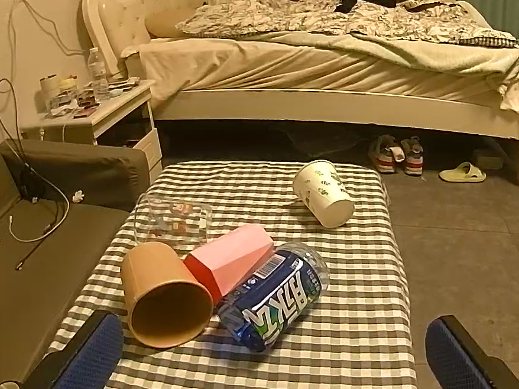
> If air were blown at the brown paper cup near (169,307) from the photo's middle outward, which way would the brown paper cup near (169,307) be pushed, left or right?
left
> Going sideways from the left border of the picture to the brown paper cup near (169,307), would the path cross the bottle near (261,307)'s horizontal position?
no
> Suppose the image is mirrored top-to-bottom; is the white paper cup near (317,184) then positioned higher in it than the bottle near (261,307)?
no
